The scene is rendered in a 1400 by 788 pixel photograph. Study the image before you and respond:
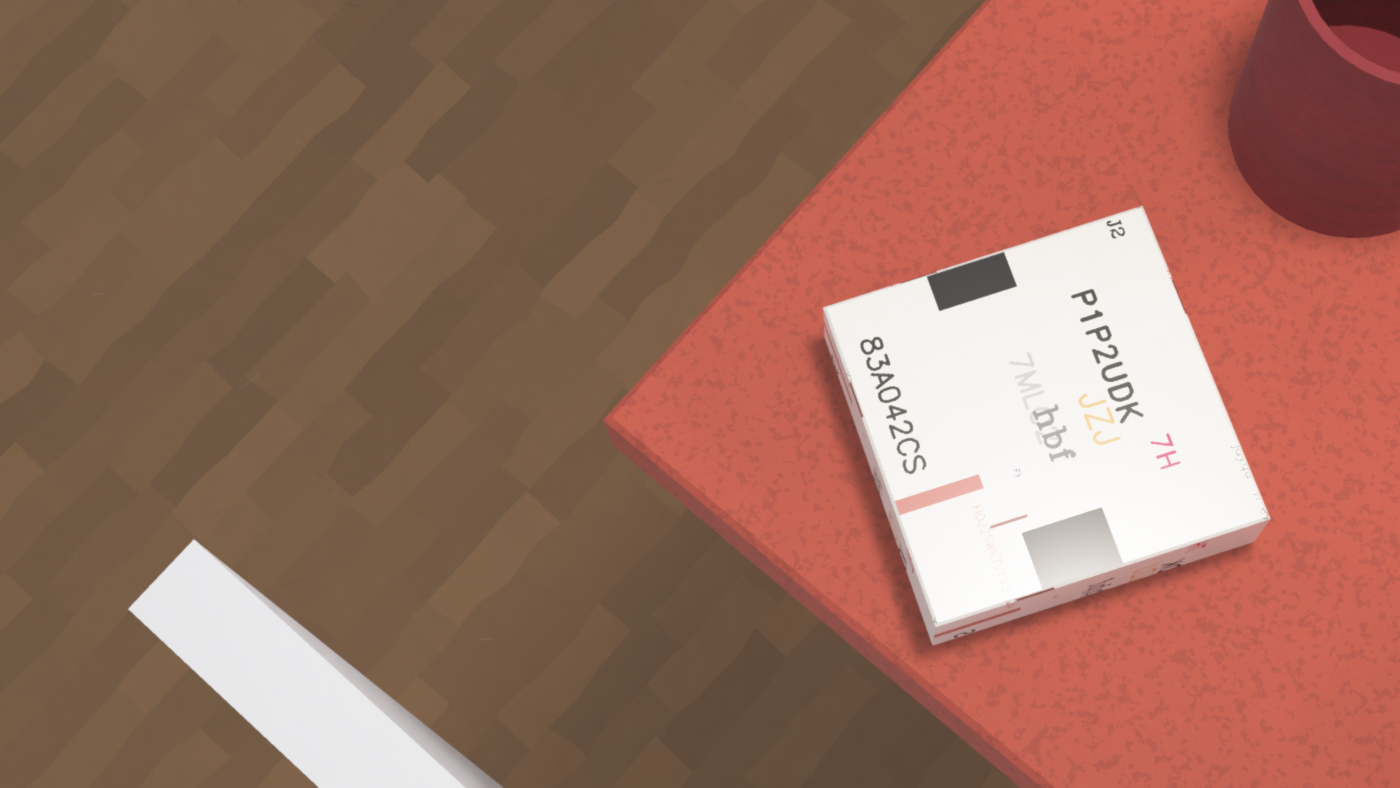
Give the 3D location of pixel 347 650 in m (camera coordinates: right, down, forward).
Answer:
(-0.207, 0.151, 1.275)

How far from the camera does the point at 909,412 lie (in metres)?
0.58

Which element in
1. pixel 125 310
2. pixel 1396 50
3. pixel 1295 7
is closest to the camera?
pixel 1295 7

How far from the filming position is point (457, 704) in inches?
49.62

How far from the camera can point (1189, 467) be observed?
567 millimetres

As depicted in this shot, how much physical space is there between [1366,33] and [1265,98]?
0.224 feet

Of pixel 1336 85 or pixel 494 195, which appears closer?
pixel 1336 85

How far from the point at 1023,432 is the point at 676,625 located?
710mm

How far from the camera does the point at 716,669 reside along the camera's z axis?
1.25 m

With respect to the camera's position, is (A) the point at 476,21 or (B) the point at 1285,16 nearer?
(B) the point at 1285,16

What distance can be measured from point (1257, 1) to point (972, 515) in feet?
0.61

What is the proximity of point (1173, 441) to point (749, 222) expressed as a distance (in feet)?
2.57

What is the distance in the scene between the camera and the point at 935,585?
56.2 cm

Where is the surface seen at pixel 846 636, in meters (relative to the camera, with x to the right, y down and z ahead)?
(0.041, 0.068, 0.607)

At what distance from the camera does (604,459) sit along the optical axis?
4.260 feet

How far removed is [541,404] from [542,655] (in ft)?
0.50

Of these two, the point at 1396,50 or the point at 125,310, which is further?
the point at 125,310

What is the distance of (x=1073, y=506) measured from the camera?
1.856 ft

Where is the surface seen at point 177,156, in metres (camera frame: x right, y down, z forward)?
(-0.332, -0.151, 1.379)

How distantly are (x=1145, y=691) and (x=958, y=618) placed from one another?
0.06 meters

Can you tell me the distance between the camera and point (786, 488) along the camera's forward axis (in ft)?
1.97

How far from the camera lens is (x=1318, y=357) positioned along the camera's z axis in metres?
0.60

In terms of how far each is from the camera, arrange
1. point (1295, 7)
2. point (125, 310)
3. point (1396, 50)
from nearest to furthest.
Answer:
point (1295, 7)
point (1396, 50)
point (125, 310)
